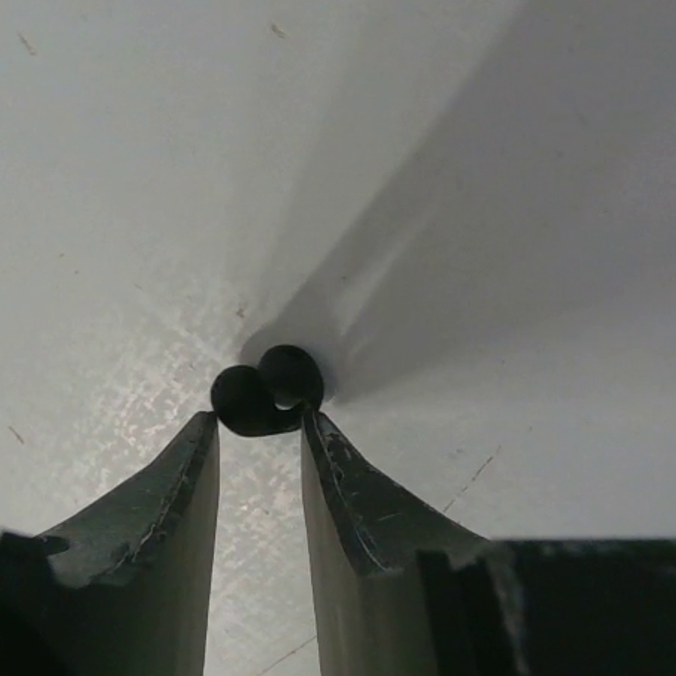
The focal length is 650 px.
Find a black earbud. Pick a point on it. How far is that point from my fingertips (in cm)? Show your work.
Where the fingertips would meet: at (260, 425), depth ≈ 14.9 cm
Black earbud: at (263, 397), depth ≈ 15.0 cm
Ahead = object depth − fingertip depth = 15.0 − 14.9 = 0.1 cm
Right of the fingertips ≈ 0.1 cm
Down from the fingertips ≈ -0.6 cm
Total distance = √(ahead² + right² + down²) = √(0.1² + 0.1² + (-0.6)²) = 0.6 cm
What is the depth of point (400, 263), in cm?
12.7
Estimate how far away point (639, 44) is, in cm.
9.3
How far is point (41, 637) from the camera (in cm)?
4.2
